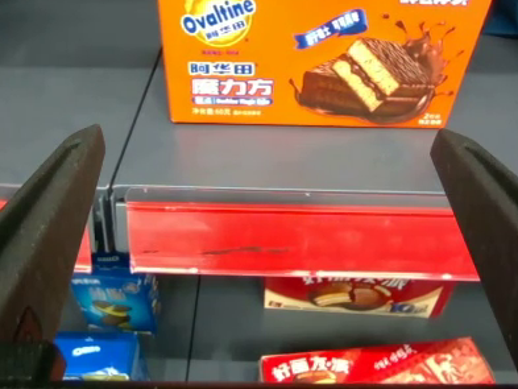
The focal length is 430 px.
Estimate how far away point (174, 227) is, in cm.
24.2
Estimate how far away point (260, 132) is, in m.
0.273
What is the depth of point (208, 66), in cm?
25.3
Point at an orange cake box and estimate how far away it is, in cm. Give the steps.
Pixel: (319, 33)
Edge pixels: (161, 30), (477, 36)
Size in the image = sqrt((477 - 161)^2 + (36 - 30)^2) = 316 px
Physical size: about 17.5 cm
Depth = focal length * physical size / size in the image = 430 * 17.5 / 316 = 23.8 cm
